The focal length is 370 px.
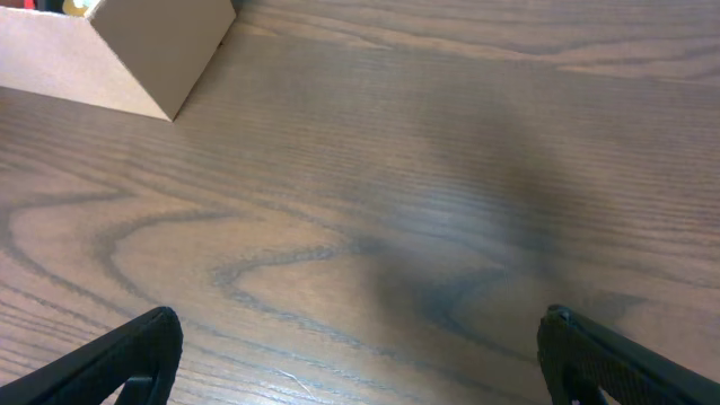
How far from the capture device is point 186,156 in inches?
11.31

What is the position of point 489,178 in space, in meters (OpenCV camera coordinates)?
(0.092, -0.017, 0.262)

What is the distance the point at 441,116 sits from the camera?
0.288 meters

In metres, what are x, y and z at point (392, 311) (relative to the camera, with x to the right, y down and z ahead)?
(0.020, 0.068, 0.227)

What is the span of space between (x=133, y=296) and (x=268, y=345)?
3.94 inches

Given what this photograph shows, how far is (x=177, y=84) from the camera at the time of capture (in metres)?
0.297

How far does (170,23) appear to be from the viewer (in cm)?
27.5

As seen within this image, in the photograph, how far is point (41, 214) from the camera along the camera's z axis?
273mm

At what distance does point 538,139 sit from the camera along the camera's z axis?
0.274m

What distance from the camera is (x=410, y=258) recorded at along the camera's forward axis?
241 mm

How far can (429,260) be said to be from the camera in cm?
24.0

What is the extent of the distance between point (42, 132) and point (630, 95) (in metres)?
0.484

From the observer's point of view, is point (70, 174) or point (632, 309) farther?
point (70, 174)

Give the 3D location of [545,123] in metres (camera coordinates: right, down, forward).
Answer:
(0.142, -0.060, 0.279)

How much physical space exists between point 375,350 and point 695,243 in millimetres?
215

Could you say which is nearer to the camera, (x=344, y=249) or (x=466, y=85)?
(x=344, y=249)

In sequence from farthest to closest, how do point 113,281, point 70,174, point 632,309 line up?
point 70,174 > point 113,281 > point 632,309

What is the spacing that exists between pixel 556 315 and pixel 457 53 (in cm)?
27.8

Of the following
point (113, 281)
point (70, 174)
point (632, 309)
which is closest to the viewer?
point (632, 309)

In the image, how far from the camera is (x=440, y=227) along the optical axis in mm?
249

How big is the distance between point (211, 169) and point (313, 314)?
137 millimetres

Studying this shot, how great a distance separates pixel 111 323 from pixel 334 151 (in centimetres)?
19.0

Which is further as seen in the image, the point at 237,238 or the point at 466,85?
the point at 466,85
